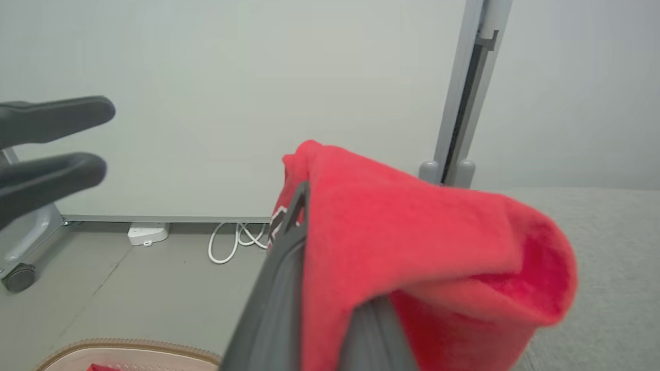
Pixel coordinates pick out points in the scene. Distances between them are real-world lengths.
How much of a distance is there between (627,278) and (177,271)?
760 millimetres

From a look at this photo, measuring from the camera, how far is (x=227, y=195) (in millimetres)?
674

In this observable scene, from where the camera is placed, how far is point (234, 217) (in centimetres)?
71.3

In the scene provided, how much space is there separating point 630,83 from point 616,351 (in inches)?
22.77

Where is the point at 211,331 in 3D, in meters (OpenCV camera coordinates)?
(-0.232, 0.284, 0.560)

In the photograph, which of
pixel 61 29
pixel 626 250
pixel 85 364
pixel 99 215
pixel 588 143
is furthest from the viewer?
pixel 99 215

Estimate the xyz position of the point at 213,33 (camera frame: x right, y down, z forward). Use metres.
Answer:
(-0.201, -0.263, 0.478)

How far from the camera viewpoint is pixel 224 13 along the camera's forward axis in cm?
46.0

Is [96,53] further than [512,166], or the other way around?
[512,166]

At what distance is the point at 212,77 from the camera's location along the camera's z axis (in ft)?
1.704

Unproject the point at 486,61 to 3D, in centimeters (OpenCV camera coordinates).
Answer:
(27.9, -22.2, 50.7)

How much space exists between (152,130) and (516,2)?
0.709m

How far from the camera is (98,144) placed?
0.598 meters

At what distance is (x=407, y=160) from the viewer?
0.624m

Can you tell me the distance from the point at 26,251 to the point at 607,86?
1279mm

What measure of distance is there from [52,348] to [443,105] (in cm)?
88.0

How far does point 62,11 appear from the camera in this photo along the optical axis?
452 millimetres

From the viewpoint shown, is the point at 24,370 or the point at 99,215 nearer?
the point at 24,370

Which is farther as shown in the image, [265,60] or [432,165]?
[432,165]

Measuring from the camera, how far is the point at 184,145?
60.0 cm

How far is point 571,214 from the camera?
1.011ft

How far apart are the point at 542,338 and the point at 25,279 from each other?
0.949m

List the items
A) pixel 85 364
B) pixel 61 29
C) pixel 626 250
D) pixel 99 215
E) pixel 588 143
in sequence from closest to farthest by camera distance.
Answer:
pixel 626 250, pixel 85 364, pixel 61 29, pixel 588 143, pixel 99 215
